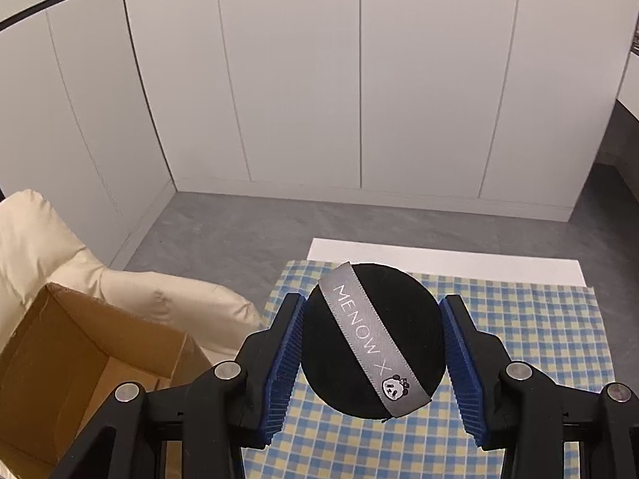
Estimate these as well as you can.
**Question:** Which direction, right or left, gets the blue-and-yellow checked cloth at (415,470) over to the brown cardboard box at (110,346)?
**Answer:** left

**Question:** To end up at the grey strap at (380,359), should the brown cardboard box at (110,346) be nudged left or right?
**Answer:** right

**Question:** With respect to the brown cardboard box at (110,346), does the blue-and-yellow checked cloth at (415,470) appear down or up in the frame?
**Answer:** down

